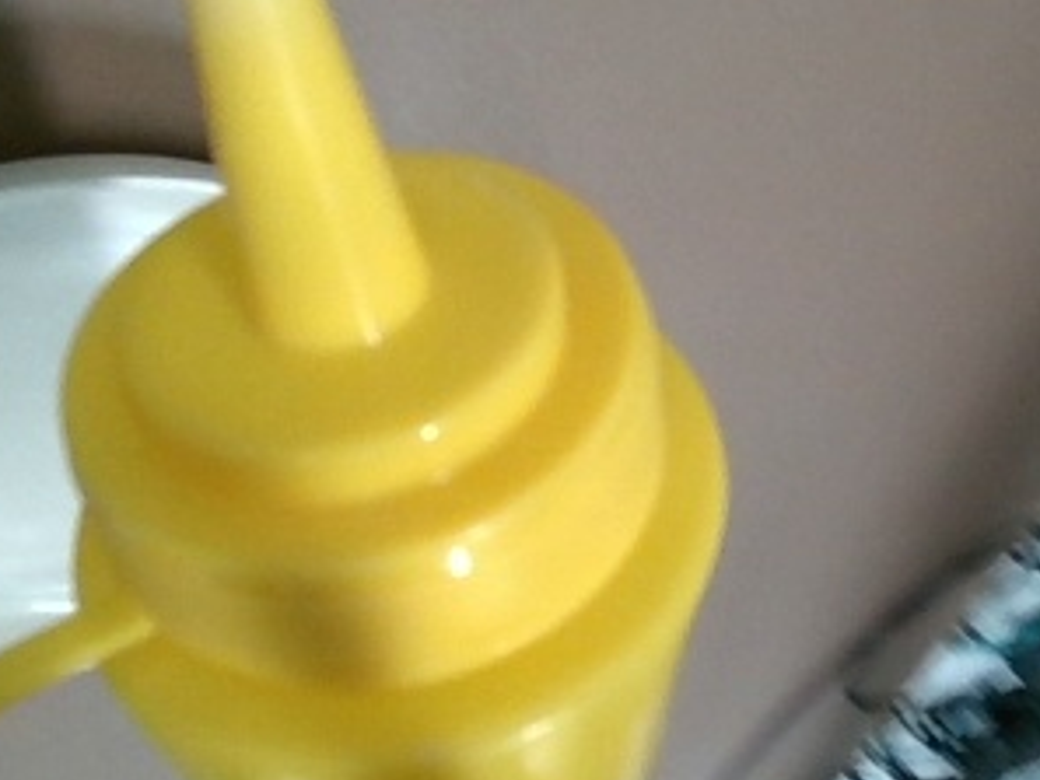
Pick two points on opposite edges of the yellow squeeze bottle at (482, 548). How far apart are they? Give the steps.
Physical span ≈ 3.8 cm
Edges: (78, 472), (701, 590)
Apparent span = √((701 − 78)² + (590 − 472)²) = 634 px
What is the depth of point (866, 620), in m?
0.750
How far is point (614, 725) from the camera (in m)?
0.087
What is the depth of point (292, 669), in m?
0.079
